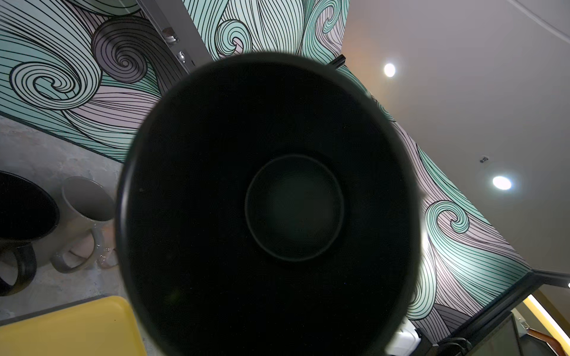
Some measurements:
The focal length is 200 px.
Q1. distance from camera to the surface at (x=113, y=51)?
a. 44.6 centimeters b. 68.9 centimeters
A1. a. 44.6 centimeters

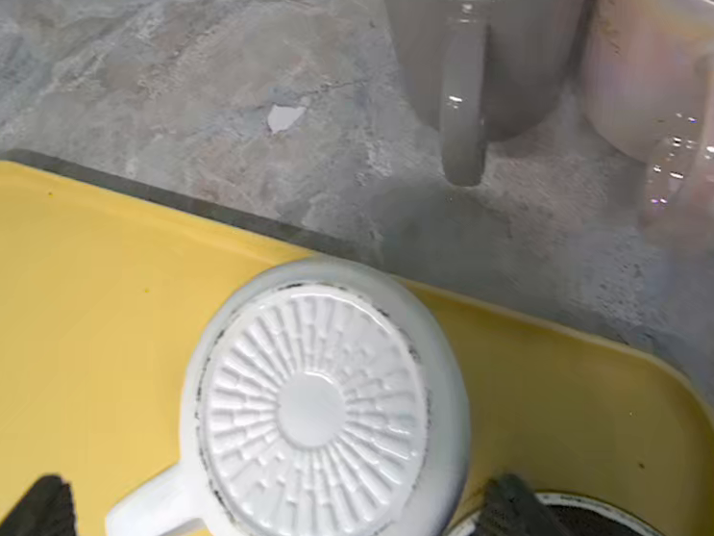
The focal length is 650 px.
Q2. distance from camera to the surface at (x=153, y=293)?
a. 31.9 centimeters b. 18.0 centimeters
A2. a. 31.9 centimeters

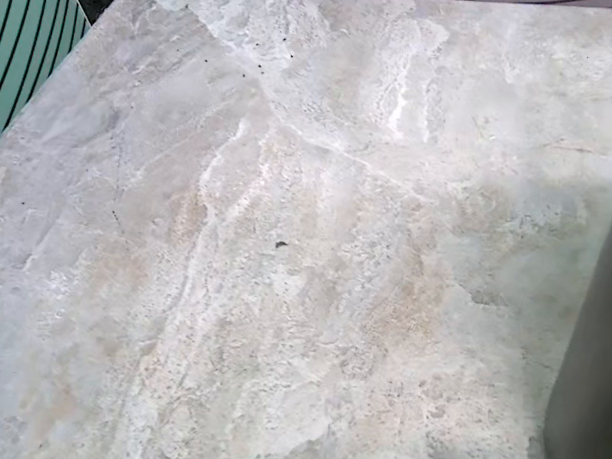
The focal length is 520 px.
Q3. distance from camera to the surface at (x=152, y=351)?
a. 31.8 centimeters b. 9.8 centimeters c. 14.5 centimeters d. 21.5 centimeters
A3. d. 21.5 centimeters

